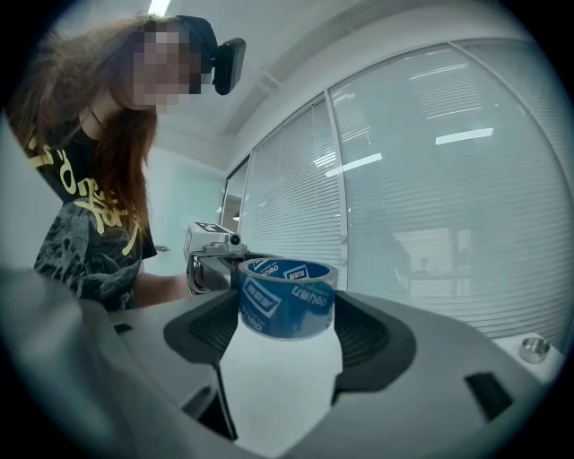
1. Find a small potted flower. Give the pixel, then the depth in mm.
not in view
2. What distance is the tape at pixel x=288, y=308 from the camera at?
79 millimetres
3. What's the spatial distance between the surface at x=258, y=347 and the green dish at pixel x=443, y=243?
not in view
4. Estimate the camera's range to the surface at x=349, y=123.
644 millimetres
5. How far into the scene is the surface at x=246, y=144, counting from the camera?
1768 millimetres
